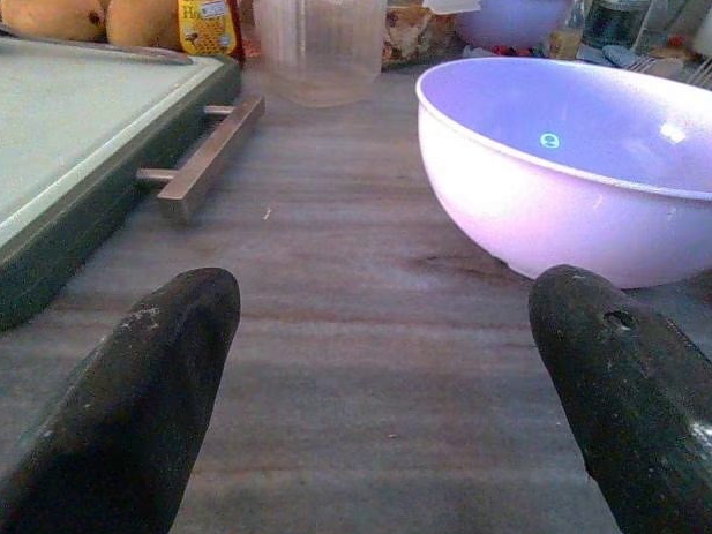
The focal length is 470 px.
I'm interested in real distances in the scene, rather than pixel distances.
As the crow flies, the point at 77,160 to the point at 666,230 is 221 mm.
The scene depth at the point at 50,373 is 137 mm.
In camera coordinates, the point at 666,230 has a depth of 128 mm.
The distance from the camera to the point at 614,376 is 68 mm.
The range from the camera to the point at 389,321 is 163 mm.
Measured from the camera, the point at 77,160 is 200 mm away.
